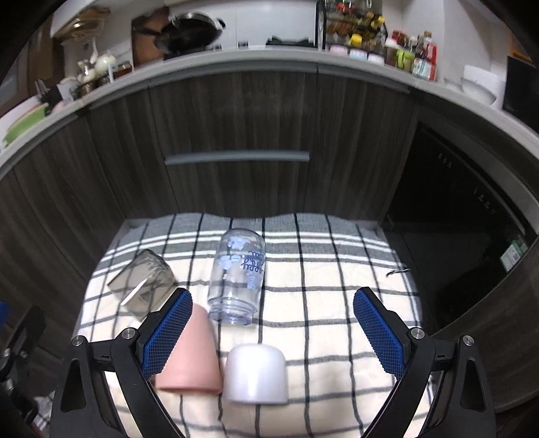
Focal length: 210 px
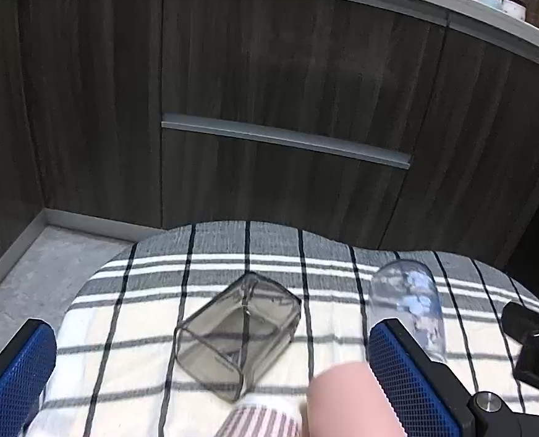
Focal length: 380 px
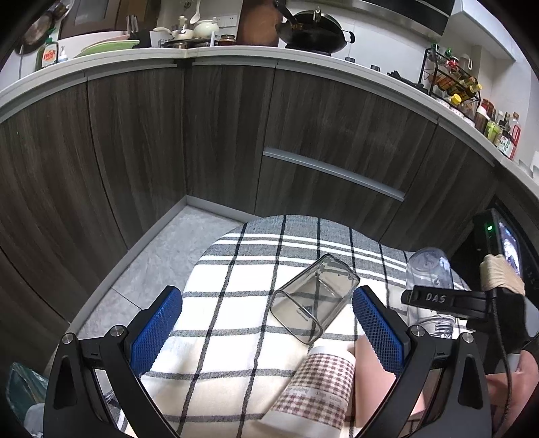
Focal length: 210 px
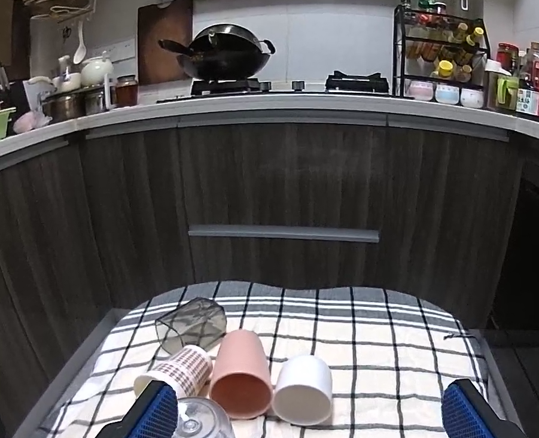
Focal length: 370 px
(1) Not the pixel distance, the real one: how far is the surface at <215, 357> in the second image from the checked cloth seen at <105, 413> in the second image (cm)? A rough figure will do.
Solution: 10
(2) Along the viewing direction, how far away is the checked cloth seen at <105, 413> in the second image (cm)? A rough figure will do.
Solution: 24
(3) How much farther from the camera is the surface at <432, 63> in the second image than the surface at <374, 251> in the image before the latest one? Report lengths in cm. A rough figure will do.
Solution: 38
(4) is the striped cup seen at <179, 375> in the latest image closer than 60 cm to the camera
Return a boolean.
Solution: True
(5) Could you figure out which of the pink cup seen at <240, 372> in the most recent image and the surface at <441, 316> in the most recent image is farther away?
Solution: surface at <441, 316> in the most recent image
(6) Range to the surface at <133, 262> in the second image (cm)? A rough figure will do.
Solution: 38
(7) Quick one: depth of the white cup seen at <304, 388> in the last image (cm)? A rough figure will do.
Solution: 36
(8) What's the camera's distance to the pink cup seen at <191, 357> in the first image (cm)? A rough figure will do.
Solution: 17
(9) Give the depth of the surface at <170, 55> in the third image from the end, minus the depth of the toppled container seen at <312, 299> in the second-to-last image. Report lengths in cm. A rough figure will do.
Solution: 50
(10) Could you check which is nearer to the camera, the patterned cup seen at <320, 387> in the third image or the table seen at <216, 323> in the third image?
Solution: patterned cup
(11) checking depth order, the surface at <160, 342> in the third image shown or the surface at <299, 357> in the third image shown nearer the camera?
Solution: surface at <160, 342> in the third image shown
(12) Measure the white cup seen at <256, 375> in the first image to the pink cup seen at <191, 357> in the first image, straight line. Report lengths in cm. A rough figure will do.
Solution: 7
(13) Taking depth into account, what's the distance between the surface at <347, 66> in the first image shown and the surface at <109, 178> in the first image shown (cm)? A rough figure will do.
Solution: 114
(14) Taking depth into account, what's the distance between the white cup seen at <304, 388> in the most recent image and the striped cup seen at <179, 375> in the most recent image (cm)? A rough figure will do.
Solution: 15
